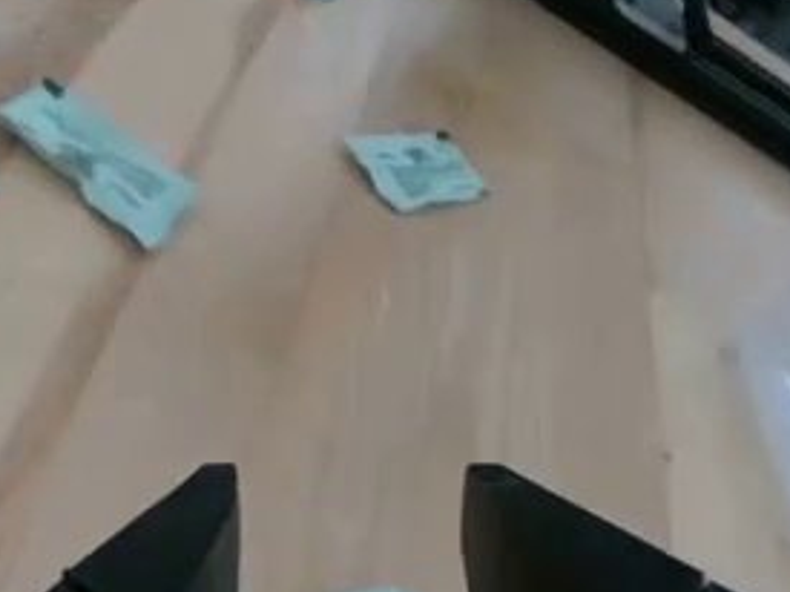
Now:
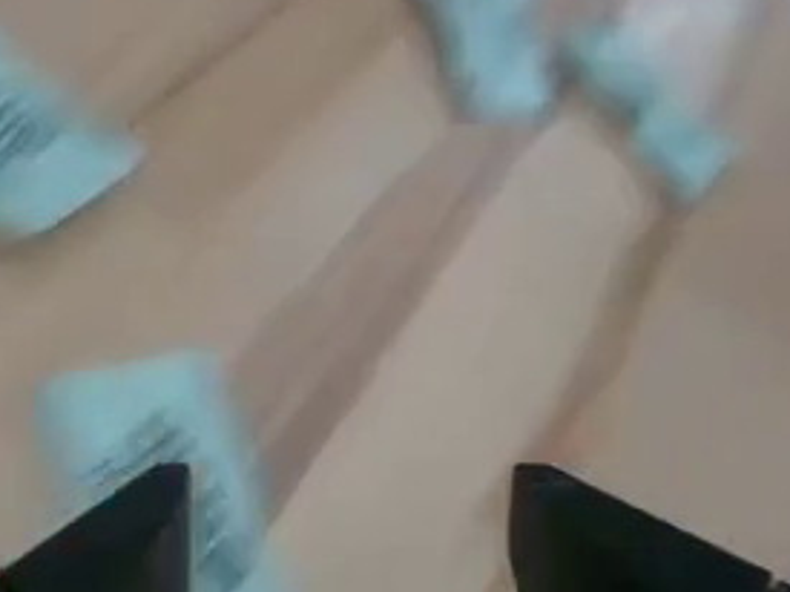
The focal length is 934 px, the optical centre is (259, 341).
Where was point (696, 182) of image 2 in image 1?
[159, 225]
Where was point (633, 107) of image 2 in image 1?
[83, 167]
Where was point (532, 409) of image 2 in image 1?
out of view
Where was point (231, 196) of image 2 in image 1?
out of view
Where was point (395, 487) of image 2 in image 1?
out of view
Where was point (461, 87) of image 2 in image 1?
out of view
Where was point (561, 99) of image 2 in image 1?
out of view
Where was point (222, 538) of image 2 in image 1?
out of view
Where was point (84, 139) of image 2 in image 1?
out of view
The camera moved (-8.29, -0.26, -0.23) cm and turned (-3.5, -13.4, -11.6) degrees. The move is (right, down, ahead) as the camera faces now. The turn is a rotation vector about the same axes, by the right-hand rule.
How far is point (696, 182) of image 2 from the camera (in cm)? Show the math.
Same point in image 1: (159, 225)
Lens distortion: small
With the camera's turn undone = (159, 225) rotated by (3.5, 13.4, 11.6) degrees = (409, 170)
Disparity in x = 409 - 696 = -287 px
Pixels from centre = 409 - 259 = 150 px
Depth = (focal length * move right - pixels from centre * move ahead) / disparity = (934 * (-8.29) - 150 * (-0.23)) / (-287) = (-7742.86 - (-34.5)) / (-287) = -7708.36 / (-287) = 26.9 cm
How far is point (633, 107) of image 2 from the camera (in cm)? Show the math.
Same point in image 1: (83, 167)
Lens distortion: small
With the camera's turn undone = (83, 167) rotated by (3.5, 13.4, 11.6) degrees = (346, 100)
Disparity in x = 346 - 633 = -287 px
Pixels from centre = 346 - 259 = 87 px
Depth = (focal length * move right - pixels from centre * move ahead) / disparity = (934 * (-8.29) - 87 * (-0.23)) / (-287) = (-7742.86 - (-20.01)) / (-287) = -7722.85 / (-287) = 26.9 cm
